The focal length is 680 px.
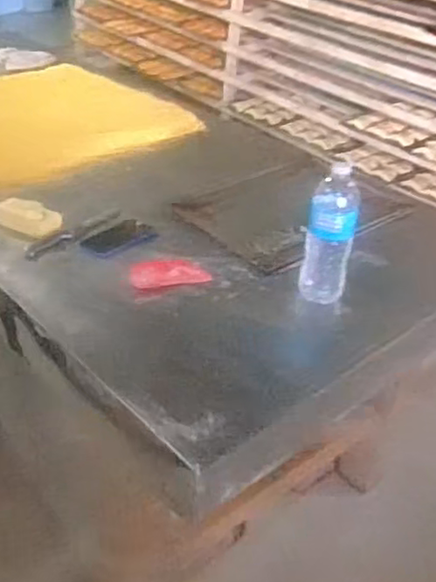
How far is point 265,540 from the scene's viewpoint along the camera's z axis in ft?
5.859

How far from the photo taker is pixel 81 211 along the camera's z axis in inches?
58.39

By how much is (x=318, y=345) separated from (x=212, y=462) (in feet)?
1.434

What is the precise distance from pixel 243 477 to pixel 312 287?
389 millimetres

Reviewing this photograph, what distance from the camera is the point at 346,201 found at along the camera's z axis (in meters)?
1.171

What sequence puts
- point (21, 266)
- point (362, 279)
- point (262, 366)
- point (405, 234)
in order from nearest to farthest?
1. point (262, 366)
2. point (21, 266)
3. point (362, 279)
4. point (405, 234)

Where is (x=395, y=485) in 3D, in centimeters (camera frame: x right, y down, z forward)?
(47.3, 52.2, 187.1)

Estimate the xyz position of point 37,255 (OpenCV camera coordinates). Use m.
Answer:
(-0.360, -0.071, 1.317)

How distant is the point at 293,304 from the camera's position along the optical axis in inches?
51.46

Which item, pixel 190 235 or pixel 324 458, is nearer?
pixel 190 235

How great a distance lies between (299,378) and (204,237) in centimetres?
37.4

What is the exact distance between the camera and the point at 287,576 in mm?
1782

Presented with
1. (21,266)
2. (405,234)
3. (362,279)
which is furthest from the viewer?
(405,234)

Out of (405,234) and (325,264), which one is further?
(405,234)

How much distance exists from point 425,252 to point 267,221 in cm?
42.4

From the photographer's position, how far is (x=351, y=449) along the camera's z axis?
6.020 ft

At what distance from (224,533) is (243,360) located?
31.49 inches

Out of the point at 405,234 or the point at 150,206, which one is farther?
the point at 405,234

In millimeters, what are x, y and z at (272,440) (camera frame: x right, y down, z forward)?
(86, 243, 1112)

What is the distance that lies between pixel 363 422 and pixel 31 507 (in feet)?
2.886

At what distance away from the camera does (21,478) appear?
1662 mm

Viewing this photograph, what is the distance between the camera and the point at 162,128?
190.9 cm

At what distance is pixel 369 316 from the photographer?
4.857 feet
